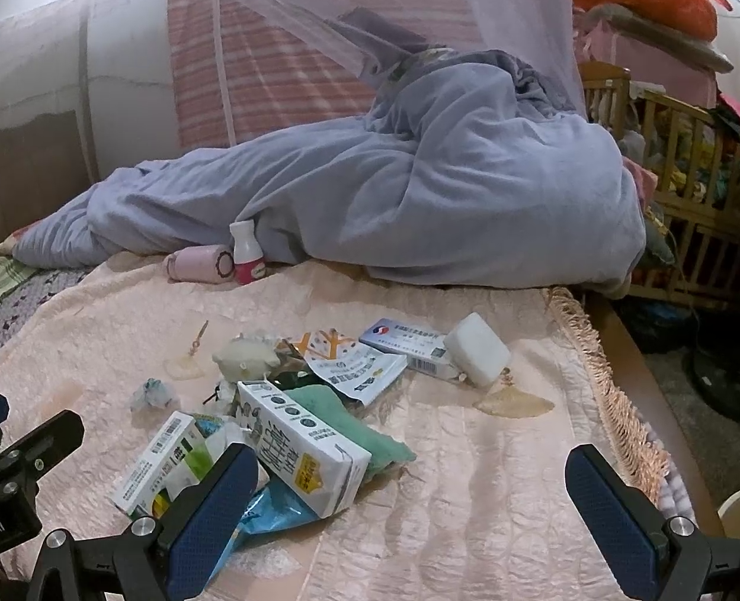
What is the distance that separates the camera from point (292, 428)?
234 mm

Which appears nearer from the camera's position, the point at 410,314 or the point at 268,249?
the point at 410,314

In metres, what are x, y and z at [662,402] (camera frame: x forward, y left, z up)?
(0.275, -0.299, -0.097)

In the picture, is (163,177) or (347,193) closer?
(347,193)

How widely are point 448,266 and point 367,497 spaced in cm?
26.7

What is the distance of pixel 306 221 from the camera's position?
49.7cm

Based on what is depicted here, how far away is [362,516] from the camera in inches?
9.04

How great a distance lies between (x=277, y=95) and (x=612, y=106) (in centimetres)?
128.5

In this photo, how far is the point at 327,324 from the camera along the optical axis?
460 millimetres

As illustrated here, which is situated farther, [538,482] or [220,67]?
[220,67]

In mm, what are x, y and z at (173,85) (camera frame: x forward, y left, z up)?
(1381, 988, 1082)

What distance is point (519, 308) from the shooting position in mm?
394

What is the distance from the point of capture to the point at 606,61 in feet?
2.603

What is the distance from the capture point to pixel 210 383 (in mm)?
391

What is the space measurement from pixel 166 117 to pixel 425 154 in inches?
67.46

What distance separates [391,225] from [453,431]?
0.235 m

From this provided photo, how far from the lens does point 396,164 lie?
1.434 feet

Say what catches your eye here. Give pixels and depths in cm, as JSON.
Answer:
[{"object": "carton", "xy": [303, 450], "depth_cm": 22.4}, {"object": "wooden crib", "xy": [694, 202], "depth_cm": 71.2}]
